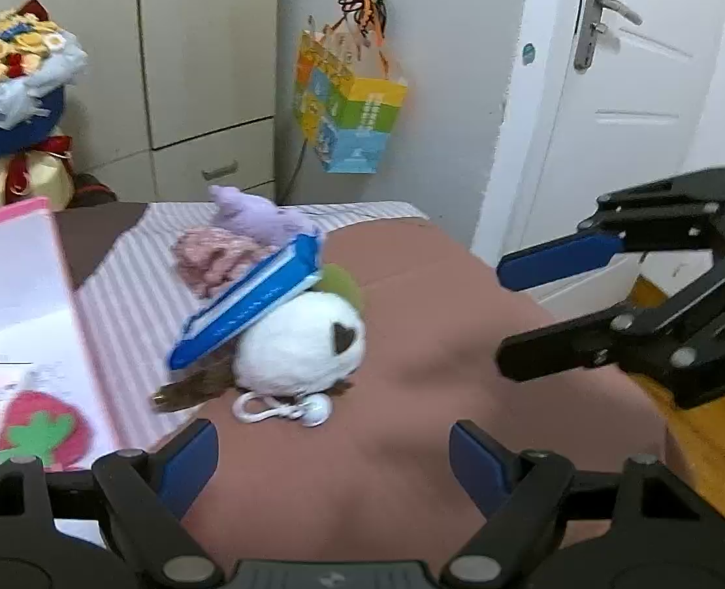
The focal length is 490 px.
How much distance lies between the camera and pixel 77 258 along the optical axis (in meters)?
0.42

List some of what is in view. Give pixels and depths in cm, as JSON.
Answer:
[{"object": "pink box", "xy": [53, 252], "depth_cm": 32.7}, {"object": "red felt strawberry", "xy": [43, 437], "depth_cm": 23.2}, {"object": "purple plush", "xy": [255, 215], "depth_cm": 39.7}, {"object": "brown cloth", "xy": [389, 467], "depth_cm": 29.5}, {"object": "white plush", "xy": [301, 346], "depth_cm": 29.5}, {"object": "flower bouquet", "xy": [0, 101], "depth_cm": 48.4}]

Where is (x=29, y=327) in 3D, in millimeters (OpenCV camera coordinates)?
(-276, 25, 337)

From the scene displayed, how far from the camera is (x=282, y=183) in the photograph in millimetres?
1345

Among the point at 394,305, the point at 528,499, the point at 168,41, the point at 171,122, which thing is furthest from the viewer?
the point at 171,122

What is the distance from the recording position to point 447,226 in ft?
2.89

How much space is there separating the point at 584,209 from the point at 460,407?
847mm

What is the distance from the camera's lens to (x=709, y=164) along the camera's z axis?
1186 millimetres

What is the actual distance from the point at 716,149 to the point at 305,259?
1.47m

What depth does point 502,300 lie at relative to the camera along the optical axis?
455mm

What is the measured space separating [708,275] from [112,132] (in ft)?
3.47

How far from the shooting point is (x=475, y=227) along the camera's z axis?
82.8cm

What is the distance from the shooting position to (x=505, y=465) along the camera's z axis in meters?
0.10

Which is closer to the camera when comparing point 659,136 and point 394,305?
point 394,305

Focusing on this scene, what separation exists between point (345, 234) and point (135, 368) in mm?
259

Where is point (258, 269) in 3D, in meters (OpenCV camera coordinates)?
(-0.071, -0.018, 0.330)

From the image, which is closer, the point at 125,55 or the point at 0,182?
the point at 0,182

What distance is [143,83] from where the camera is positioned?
89.2cm
